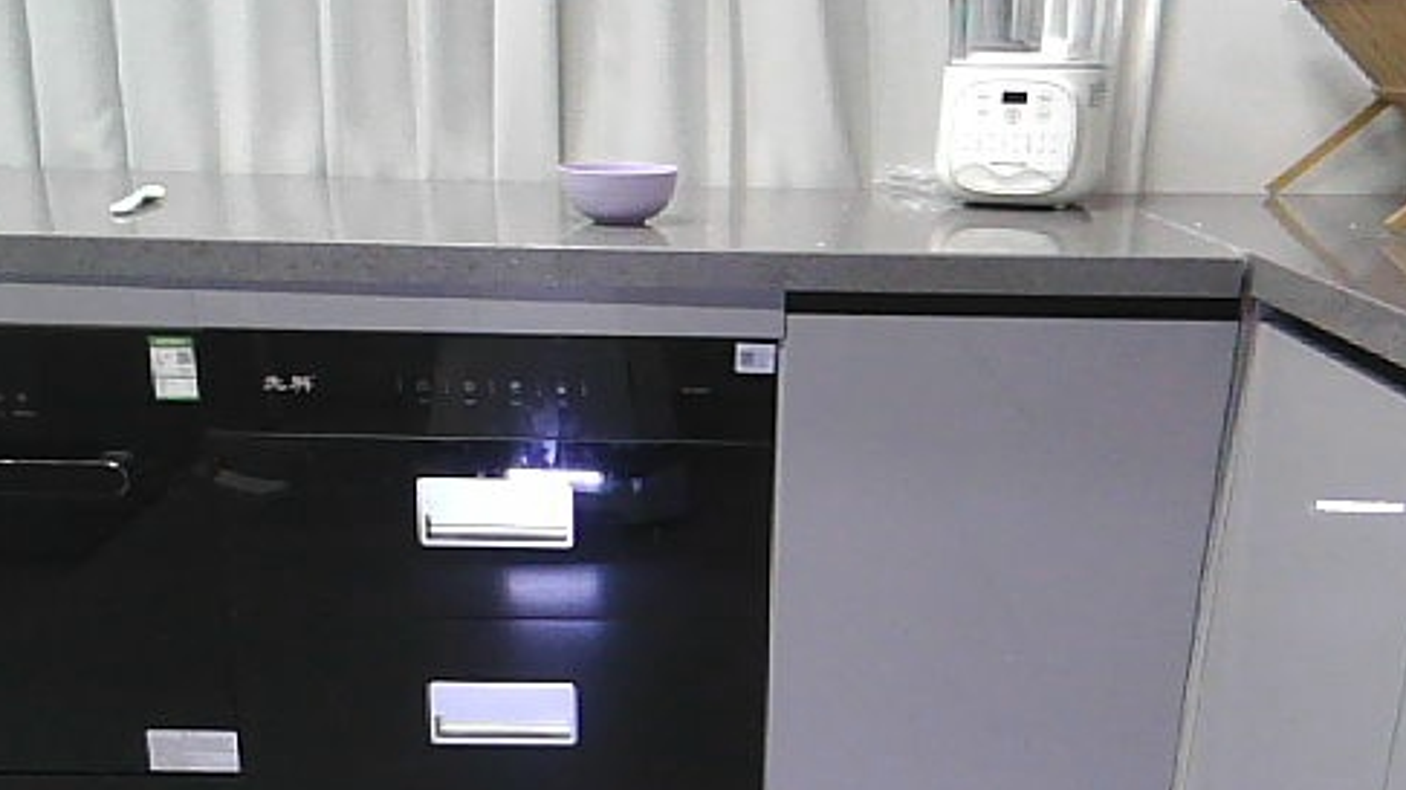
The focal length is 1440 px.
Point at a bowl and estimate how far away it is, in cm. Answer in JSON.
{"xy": [617, 195], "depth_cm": 151.7}
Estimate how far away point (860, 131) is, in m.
1.99
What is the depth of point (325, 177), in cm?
194.8
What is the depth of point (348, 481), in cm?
149.8
